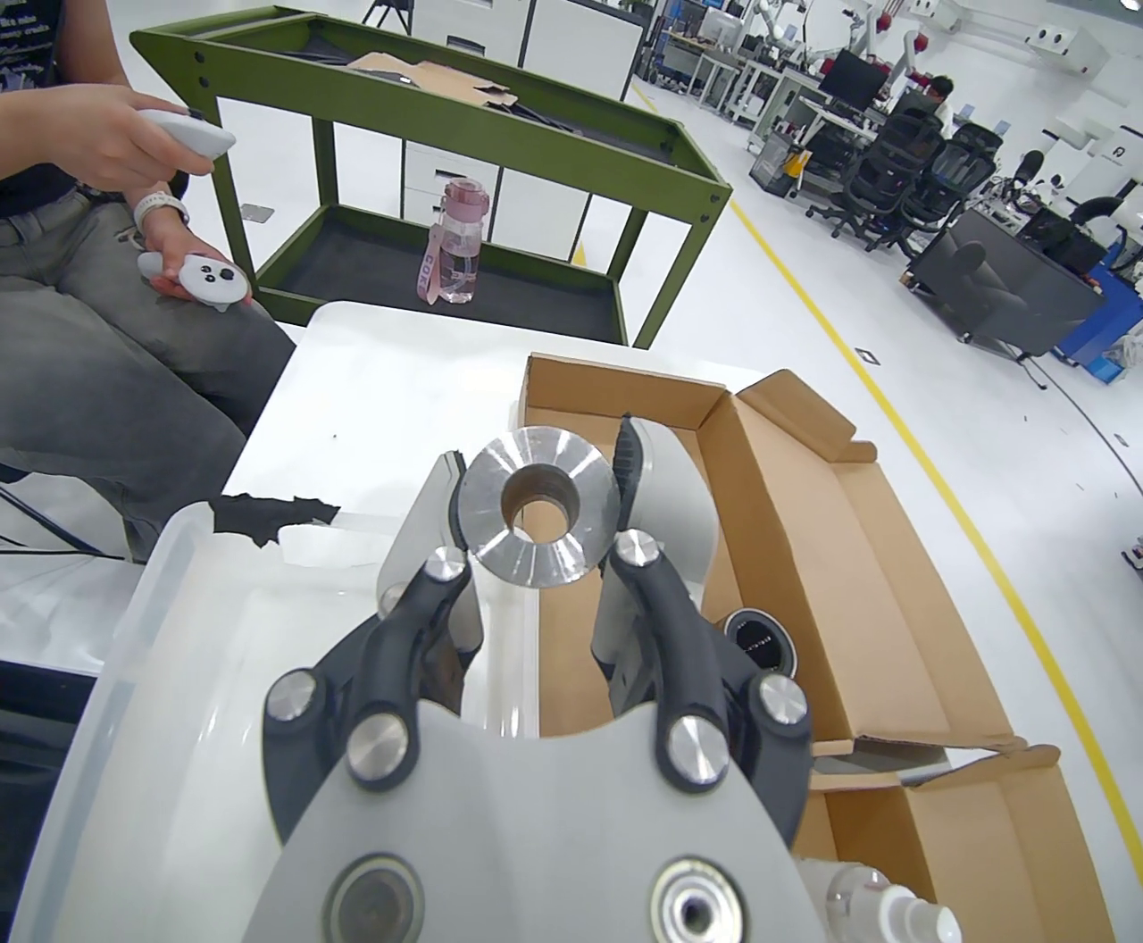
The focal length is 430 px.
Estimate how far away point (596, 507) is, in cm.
11.2
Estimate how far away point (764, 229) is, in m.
3.06
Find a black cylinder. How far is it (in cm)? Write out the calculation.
Pixel: (757, 643)
Opposite edges: (733, 612), (796, 669)
Apparent size = sqrt((796 - 733)**2 + (669 - 612)**2) = 85 px
Physical size ~ 5.1 cm
Distance from the camera = focal length * physical size / apparent size = 430 * 5.1 / 85 = 25.8 cm
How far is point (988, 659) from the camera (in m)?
1.15
